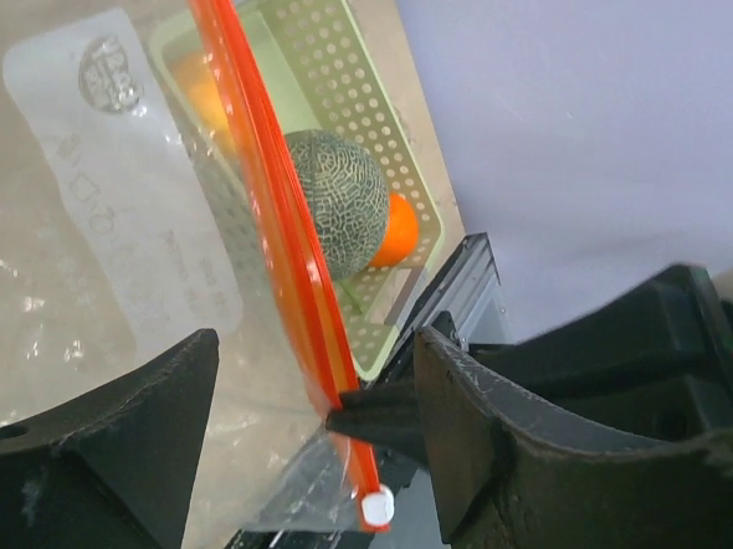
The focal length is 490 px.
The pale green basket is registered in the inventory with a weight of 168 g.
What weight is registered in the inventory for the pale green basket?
168 g
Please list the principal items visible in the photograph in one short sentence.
The photograph shows a clear plastic bag with an orange strip and a white label, a pale green basket holding a netted melon and orange round fruit, and black gripper parts.
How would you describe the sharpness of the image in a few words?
Slightly soft, with limited fine detail.
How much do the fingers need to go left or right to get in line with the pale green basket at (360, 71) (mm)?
28 to the right
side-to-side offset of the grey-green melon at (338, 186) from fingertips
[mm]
7 to the right
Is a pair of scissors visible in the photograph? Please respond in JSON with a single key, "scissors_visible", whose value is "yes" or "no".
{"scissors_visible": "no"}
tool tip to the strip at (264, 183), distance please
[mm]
69
